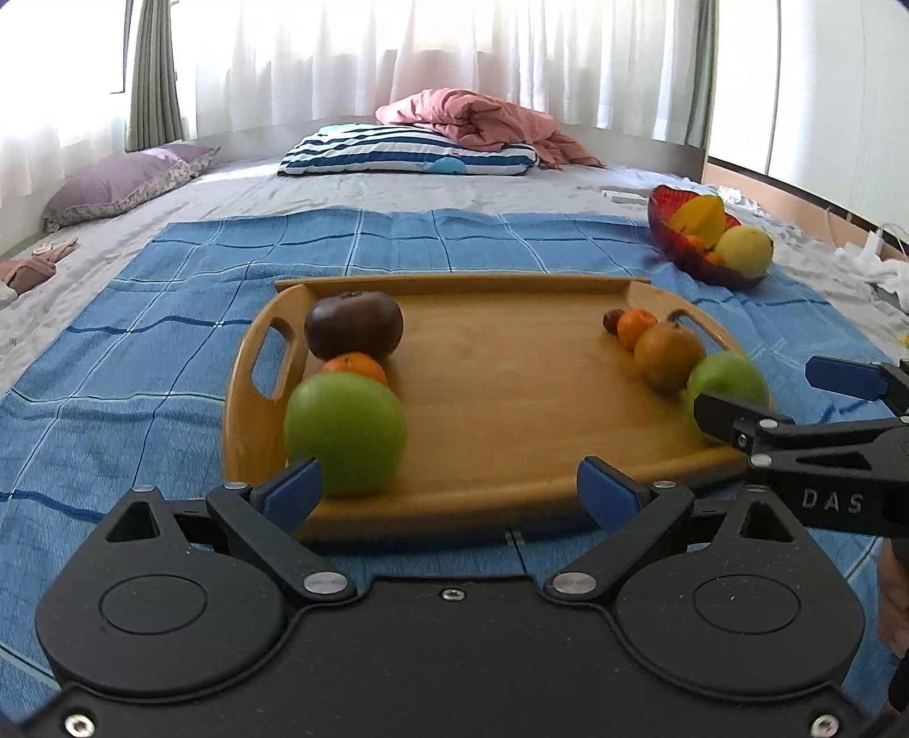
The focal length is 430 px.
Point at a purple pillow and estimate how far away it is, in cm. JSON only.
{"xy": [125, 181], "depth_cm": 85.2}
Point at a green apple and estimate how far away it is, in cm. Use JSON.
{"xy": [344, 435], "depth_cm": 17.1}
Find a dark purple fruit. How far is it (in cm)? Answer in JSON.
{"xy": [354, 325], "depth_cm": 25.4}
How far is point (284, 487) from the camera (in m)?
0.110
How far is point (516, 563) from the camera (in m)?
0.176
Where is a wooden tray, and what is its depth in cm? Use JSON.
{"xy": [500, 397], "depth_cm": 26.9}
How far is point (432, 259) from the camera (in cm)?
46.2
